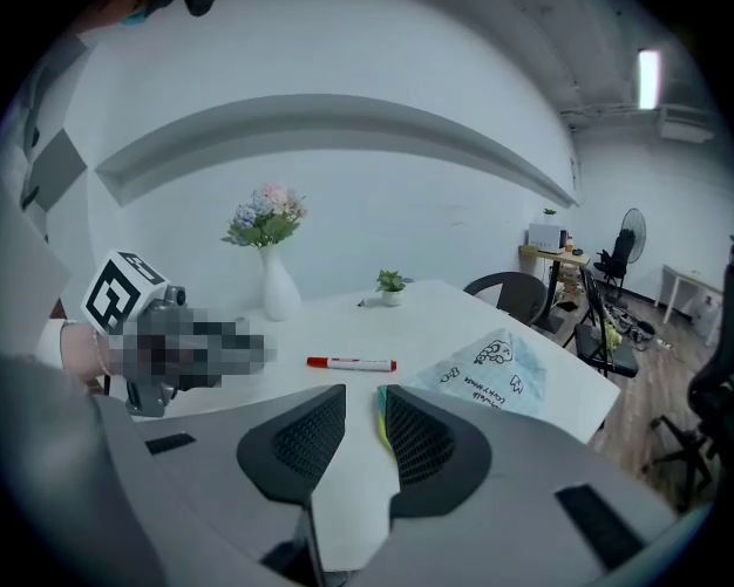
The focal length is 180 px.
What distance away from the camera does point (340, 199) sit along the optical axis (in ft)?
2.241

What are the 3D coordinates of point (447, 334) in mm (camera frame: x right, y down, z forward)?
(151, 77, 312)

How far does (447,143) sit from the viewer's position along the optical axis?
792 mm

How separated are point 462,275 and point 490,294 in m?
0.316

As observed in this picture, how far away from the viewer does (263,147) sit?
505 millimetres

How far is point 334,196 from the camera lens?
670mm

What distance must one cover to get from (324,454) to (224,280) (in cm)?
75.2

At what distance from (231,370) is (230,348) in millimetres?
24

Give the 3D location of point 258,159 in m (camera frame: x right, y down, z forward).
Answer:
(-0.404, -0.504, 0.515)

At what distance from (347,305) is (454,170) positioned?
3.280 feet

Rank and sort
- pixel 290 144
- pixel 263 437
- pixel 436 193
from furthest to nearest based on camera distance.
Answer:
pixel 436 193, pixel 290 144, pixel 263 437

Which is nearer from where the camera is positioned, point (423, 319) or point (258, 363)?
point (258, 363)

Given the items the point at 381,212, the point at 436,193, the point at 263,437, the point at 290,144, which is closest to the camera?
the point at 263,437

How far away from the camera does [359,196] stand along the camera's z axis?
0.708 m

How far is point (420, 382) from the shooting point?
0.197m

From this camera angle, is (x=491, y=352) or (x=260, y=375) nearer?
(x=491, y=352)

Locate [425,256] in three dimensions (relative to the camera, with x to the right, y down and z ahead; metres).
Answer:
(0.314, -0.204, 0.926)

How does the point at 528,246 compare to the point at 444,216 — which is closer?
the point at 444,216

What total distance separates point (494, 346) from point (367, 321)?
0.886 ft

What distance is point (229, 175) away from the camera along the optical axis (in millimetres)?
488

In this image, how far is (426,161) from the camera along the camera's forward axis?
777 mm

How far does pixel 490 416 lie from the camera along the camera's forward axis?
2.34 inches

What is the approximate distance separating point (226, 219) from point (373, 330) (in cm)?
66.5
